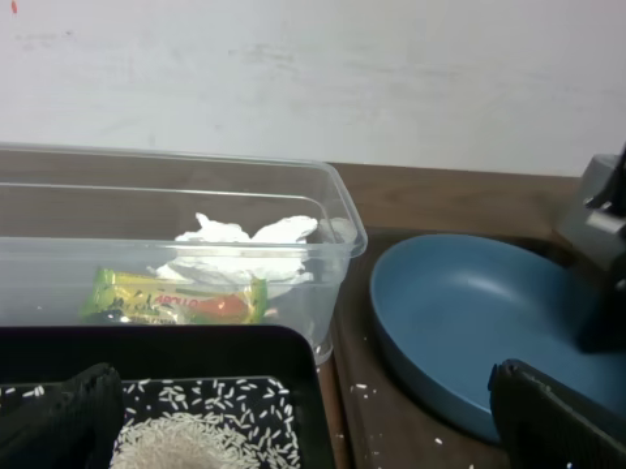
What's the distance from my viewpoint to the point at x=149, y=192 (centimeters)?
34.9 centimeters
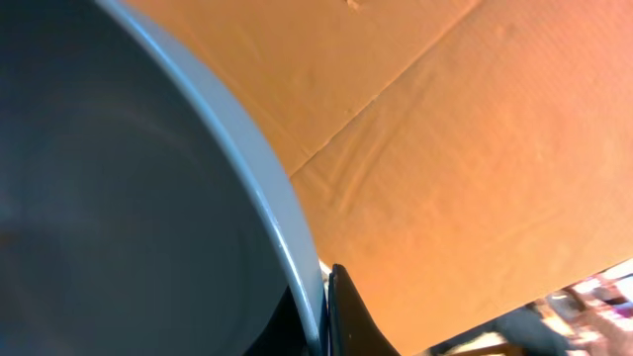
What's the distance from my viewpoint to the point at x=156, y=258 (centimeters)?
13.8 centimeters
